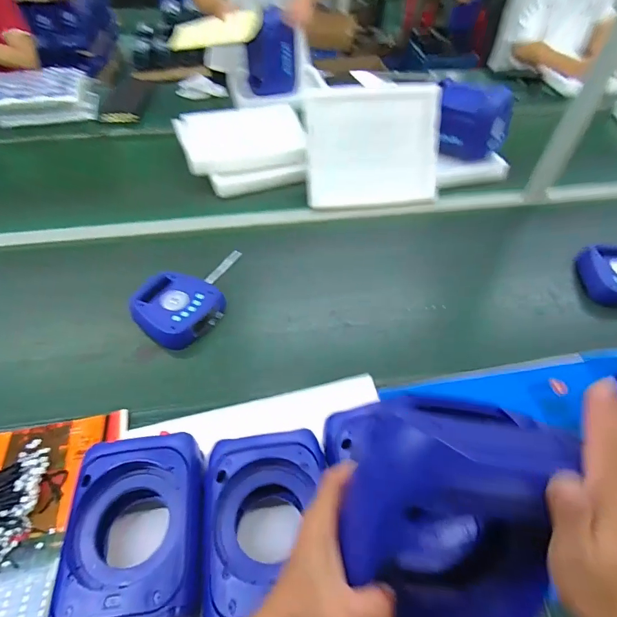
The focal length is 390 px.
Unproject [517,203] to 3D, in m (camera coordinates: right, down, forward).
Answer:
(0.553, -0.277, 1.033)

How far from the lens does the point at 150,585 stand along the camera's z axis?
46.0cm

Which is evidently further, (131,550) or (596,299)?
(596,299)

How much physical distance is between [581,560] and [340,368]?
0.579 metres

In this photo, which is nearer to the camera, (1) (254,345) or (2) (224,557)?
(2) (224,557)

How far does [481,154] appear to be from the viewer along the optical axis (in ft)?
3.707

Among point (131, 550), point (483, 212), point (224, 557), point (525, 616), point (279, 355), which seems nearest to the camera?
point (525, 616)

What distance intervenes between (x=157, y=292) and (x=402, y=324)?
52.1 centimetres

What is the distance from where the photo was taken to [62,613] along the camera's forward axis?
43.3cm

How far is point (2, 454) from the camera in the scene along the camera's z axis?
643mm

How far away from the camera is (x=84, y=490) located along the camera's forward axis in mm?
522

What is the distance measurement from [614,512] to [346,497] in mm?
176

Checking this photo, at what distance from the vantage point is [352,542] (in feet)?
0.973

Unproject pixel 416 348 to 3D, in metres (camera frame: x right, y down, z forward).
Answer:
(0.225, 0.082, 0.813)

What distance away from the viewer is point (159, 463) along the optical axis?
548 mm

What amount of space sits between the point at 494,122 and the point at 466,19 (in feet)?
5.695

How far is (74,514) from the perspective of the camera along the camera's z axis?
508mm

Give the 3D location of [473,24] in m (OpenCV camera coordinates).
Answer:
(0.952, -1.642, 2.259)

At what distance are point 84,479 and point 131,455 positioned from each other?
6.1 centimetres

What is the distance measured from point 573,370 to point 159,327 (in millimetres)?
799

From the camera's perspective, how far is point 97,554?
49.6 cm

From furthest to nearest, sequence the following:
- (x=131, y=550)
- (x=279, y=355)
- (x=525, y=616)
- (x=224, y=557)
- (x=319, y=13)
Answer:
(x=319, y=13)
(x=279, y=355)
(x=131, y=550)
(x=224, y=557)
(x=525, y=616)

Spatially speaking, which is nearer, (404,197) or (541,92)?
(404,197)
